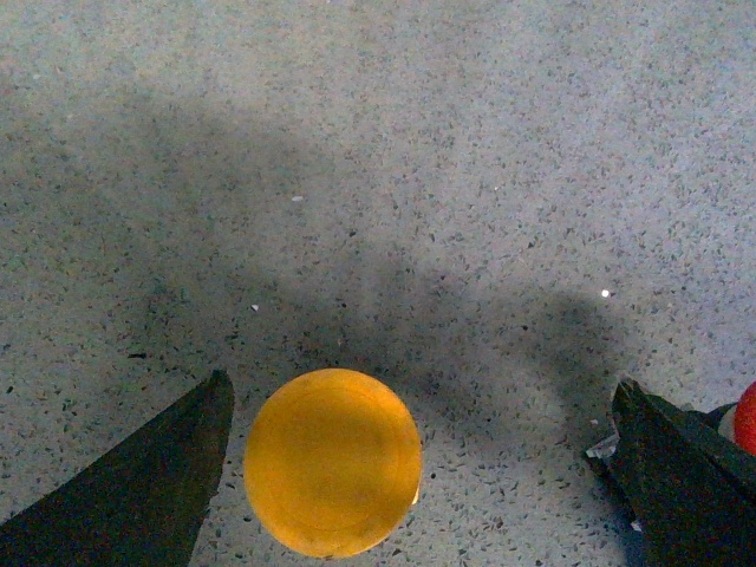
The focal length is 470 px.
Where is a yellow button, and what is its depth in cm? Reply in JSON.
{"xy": [333, 464], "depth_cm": 9.3}
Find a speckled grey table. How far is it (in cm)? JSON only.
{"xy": [473, 177], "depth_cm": 22.5}
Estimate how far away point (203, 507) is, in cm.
8.8
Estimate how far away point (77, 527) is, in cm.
6.0
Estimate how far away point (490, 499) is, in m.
0.163
